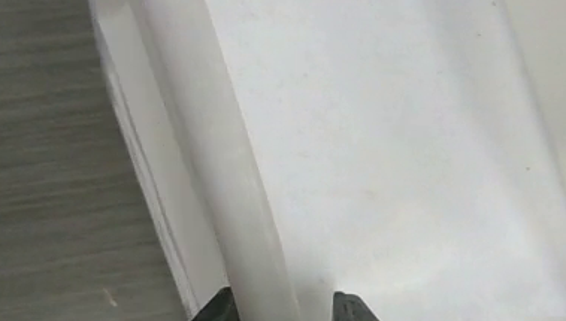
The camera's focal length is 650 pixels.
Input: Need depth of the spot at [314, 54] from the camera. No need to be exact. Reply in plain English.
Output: Approximately 20 cm.
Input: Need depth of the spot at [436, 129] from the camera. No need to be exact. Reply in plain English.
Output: Approximately 21 cm.
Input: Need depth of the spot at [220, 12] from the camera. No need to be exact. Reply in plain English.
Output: Approximately 18 cm.
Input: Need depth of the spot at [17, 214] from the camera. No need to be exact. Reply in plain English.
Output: Approximately 34 cm.
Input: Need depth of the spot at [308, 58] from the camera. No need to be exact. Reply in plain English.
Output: Approximately 20 cm.
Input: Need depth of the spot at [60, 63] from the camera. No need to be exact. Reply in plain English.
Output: Approximately 35 cm.
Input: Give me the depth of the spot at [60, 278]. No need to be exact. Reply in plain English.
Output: The spot at [60, 278] sits about 34 cm away.
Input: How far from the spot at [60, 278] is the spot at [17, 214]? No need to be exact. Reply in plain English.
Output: Straight line: 4 cm.
